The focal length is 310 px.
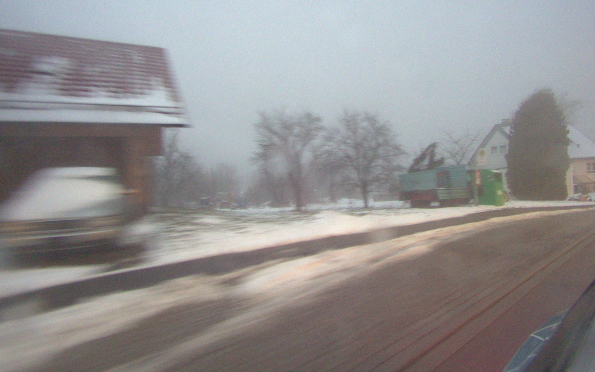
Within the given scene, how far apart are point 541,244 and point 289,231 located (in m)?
6.21

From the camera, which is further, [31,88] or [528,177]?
[528,177]

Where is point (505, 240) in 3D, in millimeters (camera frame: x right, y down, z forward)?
(5634, 1473, 8167)

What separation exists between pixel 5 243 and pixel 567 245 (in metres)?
11.3

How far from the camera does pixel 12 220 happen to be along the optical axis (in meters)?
4.63

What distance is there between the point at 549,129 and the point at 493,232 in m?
21.9

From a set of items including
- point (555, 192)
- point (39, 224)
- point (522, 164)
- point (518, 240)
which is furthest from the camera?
point (522, 164)

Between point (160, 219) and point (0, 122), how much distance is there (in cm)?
435

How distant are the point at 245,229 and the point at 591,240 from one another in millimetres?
9183

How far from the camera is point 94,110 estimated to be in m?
8.24

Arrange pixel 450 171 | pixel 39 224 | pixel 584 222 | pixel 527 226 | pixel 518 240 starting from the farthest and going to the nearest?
pixel 450 171
pixel 584 222
pixel 527 226
pixel 518 240
pixel 39 224

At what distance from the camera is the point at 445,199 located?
17105 millimetres

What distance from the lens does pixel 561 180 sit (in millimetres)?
24718

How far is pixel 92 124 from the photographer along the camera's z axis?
27.8 feet

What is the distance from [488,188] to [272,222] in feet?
47.2

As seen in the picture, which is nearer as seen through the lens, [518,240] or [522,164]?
[518,240]

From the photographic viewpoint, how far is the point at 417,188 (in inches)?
692

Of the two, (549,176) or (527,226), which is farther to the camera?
(549,176)

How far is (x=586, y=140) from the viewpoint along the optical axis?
35633 millimetres

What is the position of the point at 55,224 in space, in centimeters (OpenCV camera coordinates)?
(-369, 63, 477)

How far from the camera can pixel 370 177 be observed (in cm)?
2068

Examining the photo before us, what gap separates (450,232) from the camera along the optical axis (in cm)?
917

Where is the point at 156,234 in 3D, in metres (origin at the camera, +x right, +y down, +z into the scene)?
(-3.13, 1.15, 7.02)
